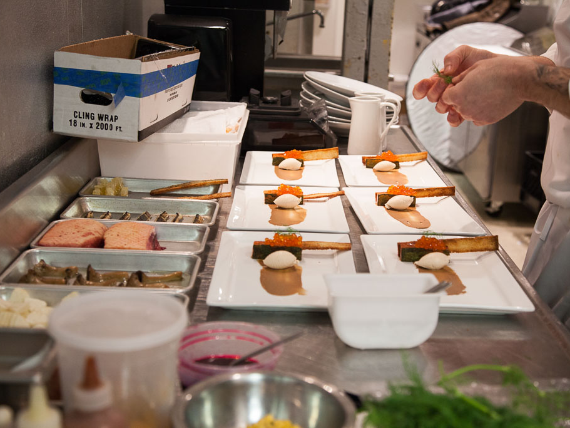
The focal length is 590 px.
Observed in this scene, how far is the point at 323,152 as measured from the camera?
204cm

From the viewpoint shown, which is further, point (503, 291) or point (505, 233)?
point (505, 233)

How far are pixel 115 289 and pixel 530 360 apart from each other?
75 centimetres

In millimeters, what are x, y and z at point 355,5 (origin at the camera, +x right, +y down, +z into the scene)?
(319, -949, 2695)

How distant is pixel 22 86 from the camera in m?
1.45

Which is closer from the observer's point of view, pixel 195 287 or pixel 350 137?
pixel 195 287

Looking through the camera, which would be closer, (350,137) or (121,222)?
(121,222)

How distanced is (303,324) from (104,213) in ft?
2.43

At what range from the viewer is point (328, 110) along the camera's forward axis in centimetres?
235

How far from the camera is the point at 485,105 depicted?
144 centimetres

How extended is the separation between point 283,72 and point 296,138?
1154 millimetres

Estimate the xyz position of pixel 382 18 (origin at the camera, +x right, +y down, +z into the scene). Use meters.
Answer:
(0.45, -0.90, 2.72)

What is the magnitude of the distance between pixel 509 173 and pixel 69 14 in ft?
11.1

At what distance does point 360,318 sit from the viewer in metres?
0.97

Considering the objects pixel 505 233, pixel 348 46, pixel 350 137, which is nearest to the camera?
pixel 350 137

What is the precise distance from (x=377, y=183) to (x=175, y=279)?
855 mm

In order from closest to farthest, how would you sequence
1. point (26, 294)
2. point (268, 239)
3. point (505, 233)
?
point (26, 294) < point (268, 239) < point (505, 233)

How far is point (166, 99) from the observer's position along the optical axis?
1.73 m

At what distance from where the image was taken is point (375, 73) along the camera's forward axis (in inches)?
111

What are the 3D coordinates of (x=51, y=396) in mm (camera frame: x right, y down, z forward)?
(-316, 247, 811)

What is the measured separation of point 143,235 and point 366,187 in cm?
77

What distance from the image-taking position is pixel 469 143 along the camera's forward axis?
14.7 feet

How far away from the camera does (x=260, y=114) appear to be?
208 centimetres
